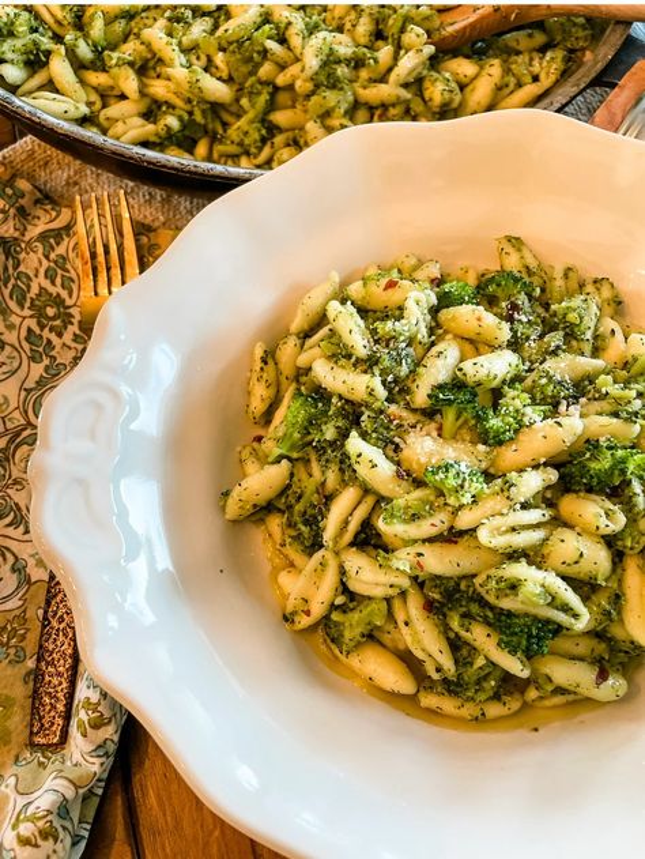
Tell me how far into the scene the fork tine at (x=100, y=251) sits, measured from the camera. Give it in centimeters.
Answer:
The range from the camera to the fork tine at (x=100, y=251) is 55.8 centimeters.
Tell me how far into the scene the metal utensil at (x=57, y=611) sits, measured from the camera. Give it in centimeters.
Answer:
The range from the camera to the metal utensil at (x=57, y=611) is 48.8 centimeters.
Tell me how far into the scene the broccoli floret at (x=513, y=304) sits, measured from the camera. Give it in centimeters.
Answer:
The range from the camera to the broccoli floret at (x=513, y=304) is 47.0 centimeters.
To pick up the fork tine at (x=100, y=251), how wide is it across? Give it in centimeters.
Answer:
To grasp the fork tine at (x=100, y=251), the gripper must open about 0.3 centimeters.
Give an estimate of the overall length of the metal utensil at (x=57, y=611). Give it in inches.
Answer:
Taking its longest dimension, the metal utensil at (x=57, y=611) measures about 7.8 inches.
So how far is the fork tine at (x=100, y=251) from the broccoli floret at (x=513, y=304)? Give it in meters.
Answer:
Measured point to point, the fork tine at (x=100, y=251) and the broccoli floret at (x=513, y=304) are 0.183 meters apart.
